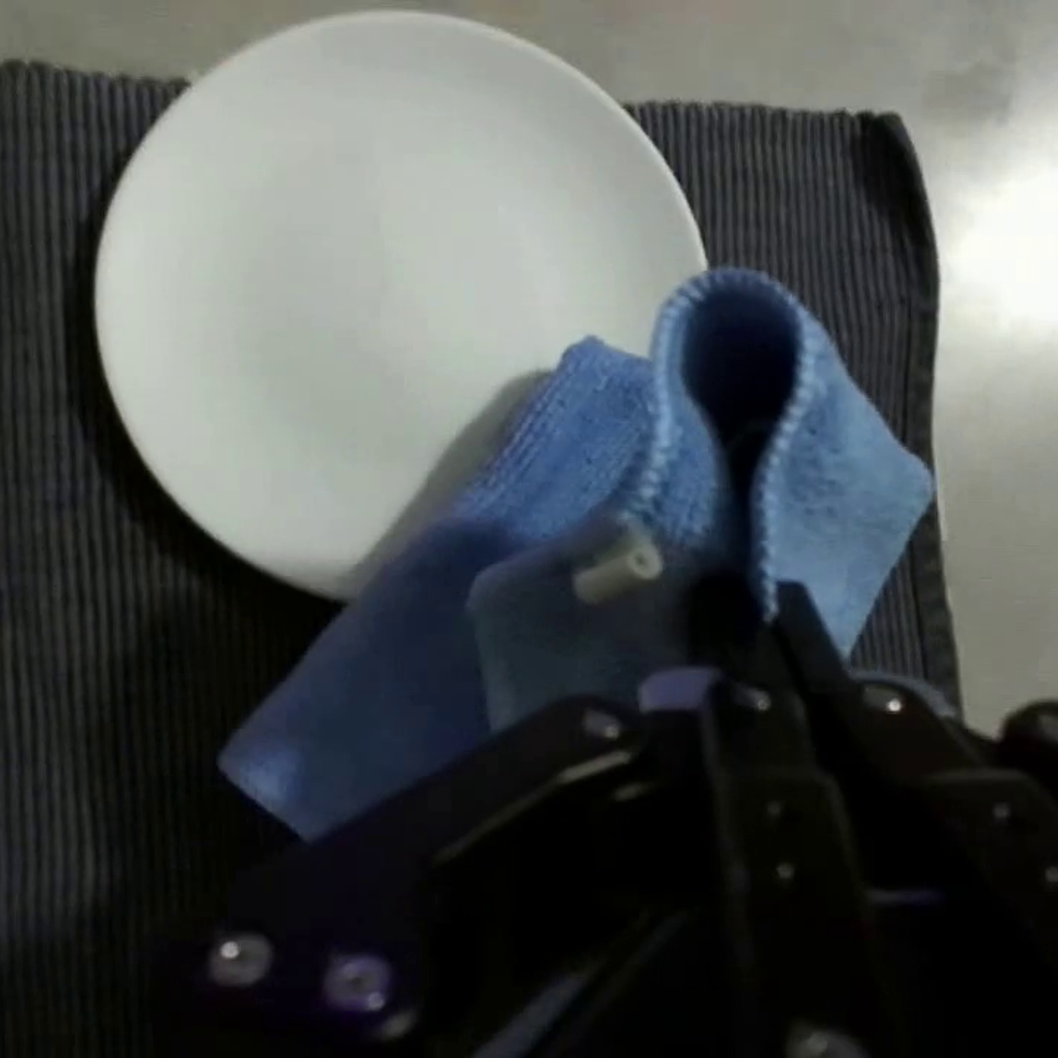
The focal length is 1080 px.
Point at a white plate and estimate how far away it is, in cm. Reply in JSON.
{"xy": [401, 215], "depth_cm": 25.5}
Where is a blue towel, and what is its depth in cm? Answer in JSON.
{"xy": [709, 453], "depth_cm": 15.7}
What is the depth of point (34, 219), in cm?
23.6
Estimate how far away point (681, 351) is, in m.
0.157
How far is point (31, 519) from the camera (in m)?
0.236
